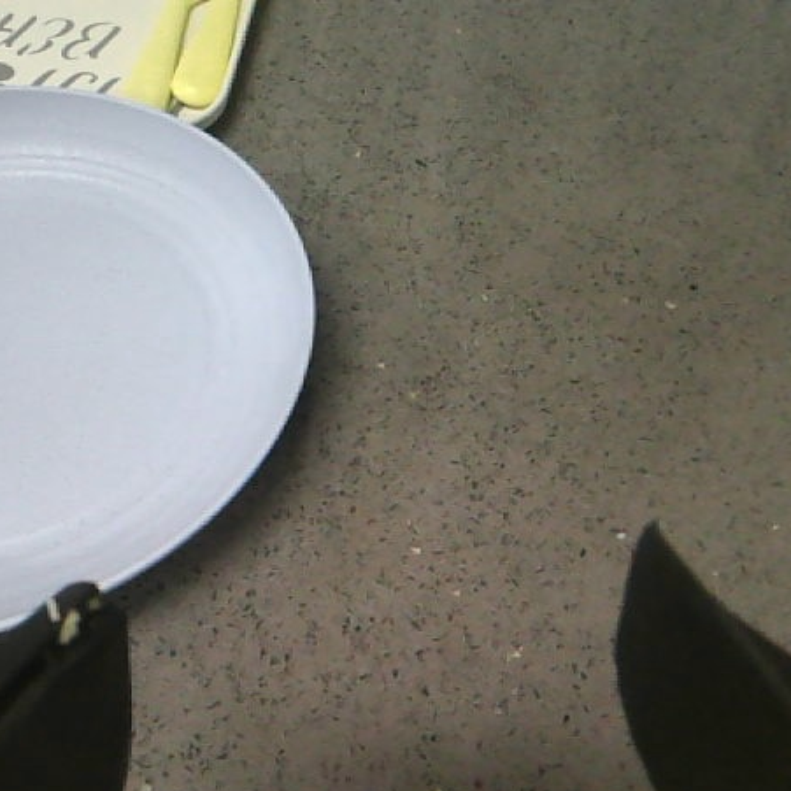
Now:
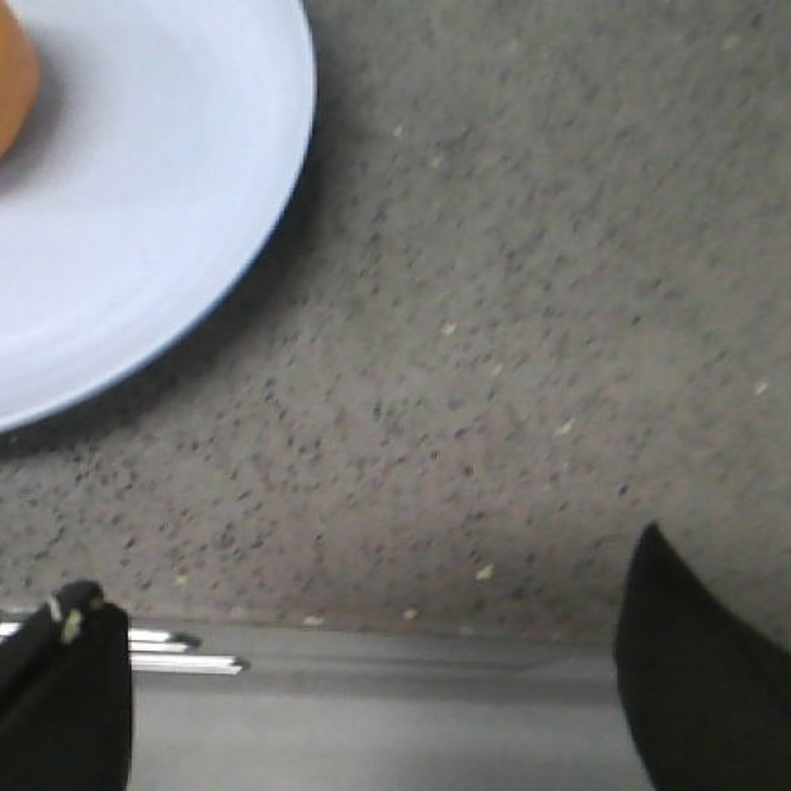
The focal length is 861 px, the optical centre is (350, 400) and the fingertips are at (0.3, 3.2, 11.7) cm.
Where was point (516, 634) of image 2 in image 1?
out of view
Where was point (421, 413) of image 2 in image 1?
[386, 630]
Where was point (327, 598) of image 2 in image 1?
out of view
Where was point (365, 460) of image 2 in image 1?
[331, 675]
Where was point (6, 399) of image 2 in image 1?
[5, 599]
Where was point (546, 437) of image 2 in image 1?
[498, 662]
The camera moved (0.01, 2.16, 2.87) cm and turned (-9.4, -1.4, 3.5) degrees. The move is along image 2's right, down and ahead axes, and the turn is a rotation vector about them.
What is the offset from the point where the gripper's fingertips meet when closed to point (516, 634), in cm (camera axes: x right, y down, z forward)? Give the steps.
In image 1: out of view, so can't triangulate
Estimated depth ≈ 22.0 cm
Right of the camera = (x - centre x) · depth / focal length = (516 - 350) · 22.0 / 861 = 4.2 cm
Down from the camera = (y - centre y) · depth / focal length = (634 - 400) · 22.0 / 861 = 6.0 cm
From the fingertips = (right, down, depth) - fingertips = (4.2, 6.0, 22.0) - (0.3, 3.2, 11.7) = (3.9, 2.8, 10.3) cm
Between the fingers? no
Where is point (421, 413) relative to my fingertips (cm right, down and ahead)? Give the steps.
In image 1: (386, 630)
Lens distortion: small
With the camera's turn undone = (386, 630) rotated by (9.4, 1.4, -3.5) degrees = (415, 481)
Shift in y = 481 - 413 = 68 px
Pixels from centre = 481 - 400 = 81 px
Depth = (focal length · move down - pixels from centre · move ahead) / shift = (861 · 2.16 - 81 · 2.87) / 68 = (1859.76 - 232.47) / 68 = 1627.29 / 68 = 23.9 cm
Right of the camera = (x - centre x) · depth / focal length = (421 - 350) · 23.9 / 861 = 2.0 cm
Down from the camera = (y - centre y) · depth / focal length = (413 - 400) · 23.9 / 861 = 0.4 cm
From the fingertips = (right, down, depth) - fingertips = (2.0, 0.4, 23.9) - (0.3, 3.2, 11.7) = (1.7, -2.8, 12.2) cm
Between the fingers? no
